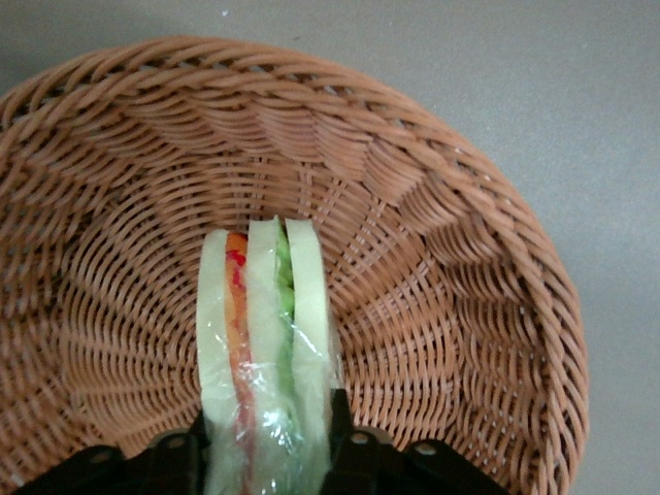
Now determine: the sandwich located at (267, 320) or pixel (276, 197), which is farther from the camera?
Pixel (276, 197)

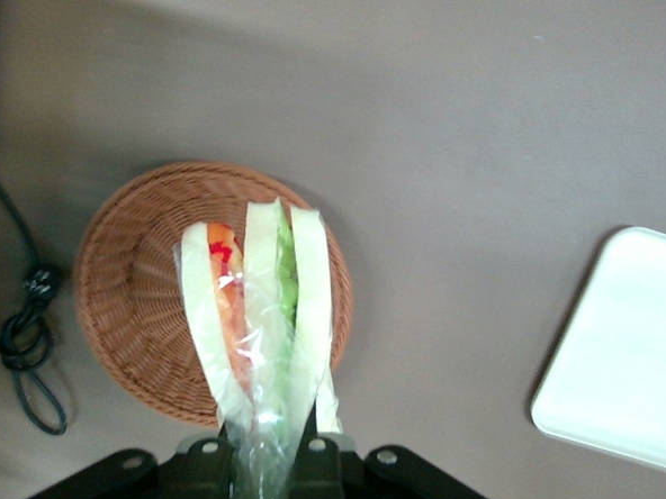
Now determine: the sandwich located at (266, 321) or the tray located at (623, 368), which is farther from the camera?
The tray

